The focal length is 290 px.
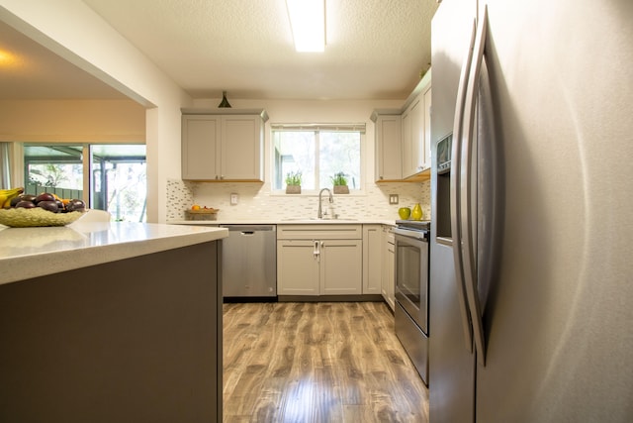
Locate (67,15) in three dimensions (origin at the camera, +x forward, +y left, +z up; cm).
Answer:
(206, 175, 138)

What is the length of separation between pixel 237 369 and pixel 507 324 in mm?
1644

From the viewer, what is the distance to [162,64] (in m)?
3.10

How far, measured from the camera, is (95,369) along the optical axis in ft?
2.13

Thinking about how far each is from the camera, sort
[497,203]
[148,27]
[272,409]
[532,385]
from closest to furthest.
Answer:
1. [532,385]
2. [497,203]
3. [272,409]
4. [148,27]

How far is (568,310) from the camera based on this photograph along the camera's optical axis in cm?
51

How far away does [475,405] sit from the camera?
84 centimetres

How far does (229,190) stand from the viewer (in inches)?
157

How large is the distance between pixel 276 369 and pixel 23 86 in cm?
466

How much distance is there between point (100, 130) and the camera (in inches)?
163

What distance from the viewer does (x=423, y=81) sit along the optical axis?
2684 millimetres

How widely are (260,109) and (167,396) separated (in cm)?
333

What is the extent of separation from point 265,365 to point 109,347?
139 centimetres

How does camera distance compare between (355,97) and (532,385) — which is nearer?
(532,385)

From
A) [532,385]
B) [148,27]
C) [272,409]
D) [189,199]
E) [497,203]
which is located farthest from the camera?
[189,199]

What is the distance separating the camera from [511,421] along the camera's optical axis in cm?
67

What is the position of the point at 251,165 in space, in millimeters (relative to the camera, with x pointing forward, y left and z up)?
(3664, 809, 568)

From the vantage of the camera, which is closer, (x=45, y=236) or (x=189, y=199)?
(x=45, y=236)

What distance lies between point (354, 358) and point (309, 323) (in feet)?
2.46

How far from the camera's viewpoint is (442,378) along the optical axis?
1.11m

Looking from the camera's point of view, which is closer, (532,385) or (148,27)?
(532,385)

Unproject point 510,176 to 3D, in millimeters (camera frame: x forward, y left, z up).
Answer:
(671, -445, 79)

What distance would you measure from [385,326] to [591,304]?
2.26 m
